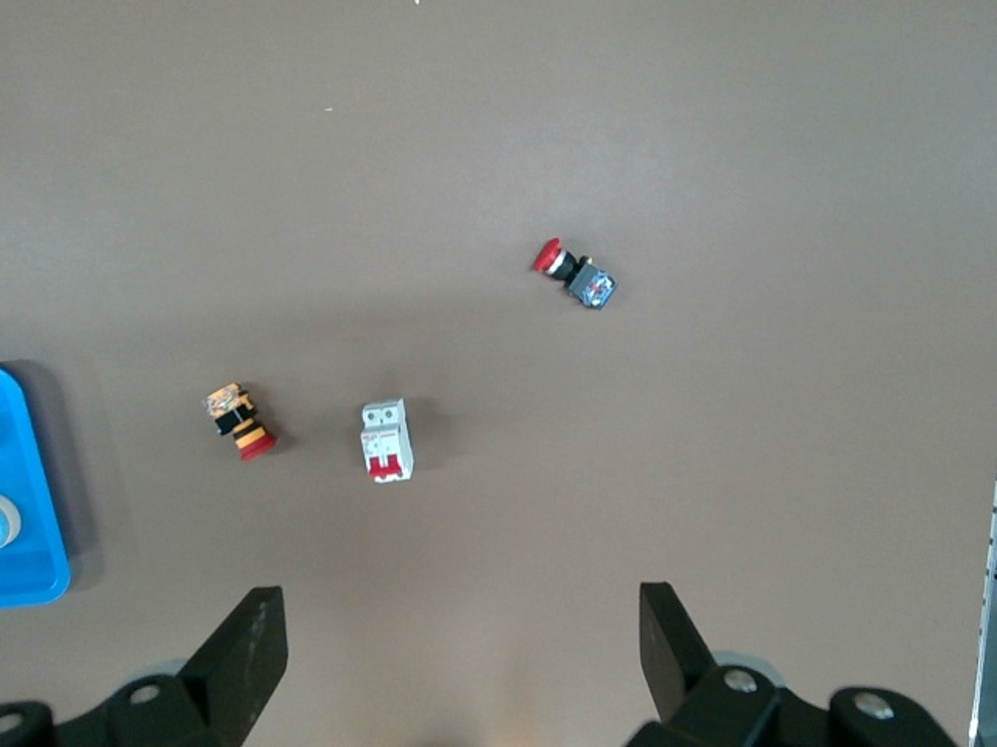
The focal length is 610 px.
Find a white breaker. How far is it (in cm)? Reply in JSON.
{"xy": [385, 442], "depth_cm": 57.6}
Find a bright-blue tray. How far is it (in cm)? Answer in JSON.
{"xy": [33, 561], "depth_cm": 65.5}
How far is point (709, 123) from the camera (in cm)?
58.1
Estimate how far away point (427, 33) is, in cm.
55.9
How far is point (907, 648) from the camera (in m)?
0.711
